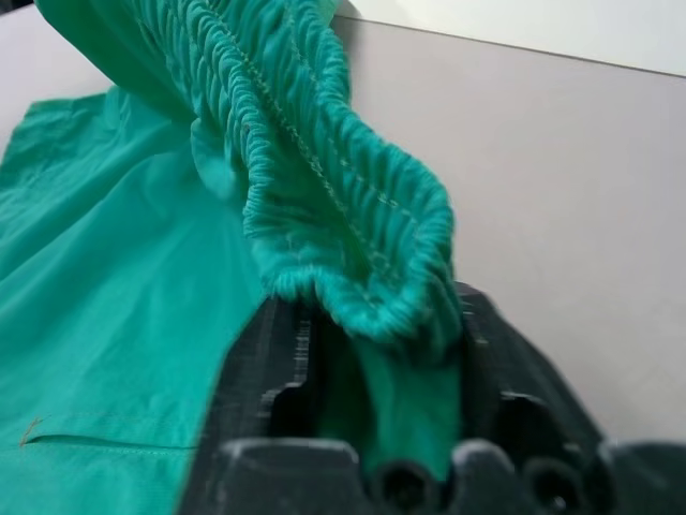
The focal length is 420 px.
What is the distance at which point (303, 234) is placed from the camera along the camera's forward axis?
7.9 cm

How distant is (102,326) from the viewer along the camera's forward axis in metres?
0.16

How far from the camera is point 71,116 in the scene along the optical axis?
254 millimetres

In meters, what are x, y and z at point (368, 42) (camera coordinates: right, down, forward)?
(0.019, -0.151, 0.297)

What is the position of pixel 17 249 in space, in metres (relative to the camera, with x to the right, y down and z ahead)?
(-0.155, -0.003, 0.199)

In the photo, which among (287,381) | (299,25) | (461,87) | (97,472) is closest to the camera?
(287,381)

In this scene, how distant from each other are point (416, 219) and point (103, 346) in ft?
0.45

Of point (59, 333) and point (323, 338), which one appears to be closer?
point (323, 338)

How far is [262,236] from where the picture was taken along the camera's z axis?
78 mm

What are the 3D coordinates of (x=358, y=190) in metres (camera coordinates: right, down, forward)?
(0.003, -0.012, 0.076)

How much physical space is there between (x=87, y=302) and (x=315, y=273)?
0.15 meters

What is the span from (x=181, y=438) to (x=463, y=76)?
0.775ft

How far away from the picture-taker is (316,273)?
68 millimetres

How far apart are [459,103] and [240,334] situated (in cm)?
21.2

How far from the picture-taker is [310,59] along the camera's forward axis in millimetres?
86

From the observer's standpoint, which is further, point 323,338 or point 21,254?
point 21,254

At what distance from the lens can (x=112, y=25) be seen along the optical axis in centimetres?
15.9

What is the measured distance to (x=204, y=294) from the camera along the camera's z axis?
0.16 metres

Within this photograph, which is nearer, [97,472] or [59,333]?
[97,472]

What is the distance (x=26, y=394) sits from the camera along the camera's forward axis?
157 millimetres

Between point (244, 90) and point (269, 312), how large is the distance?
0.173 ft

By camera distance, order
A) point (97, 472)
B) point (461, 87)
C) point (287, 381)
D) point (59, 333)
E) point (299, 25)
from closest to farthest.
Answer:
point (287, 381)
point (299, 25)
point (97, 472)
point (59, 333)
point (461, 87)
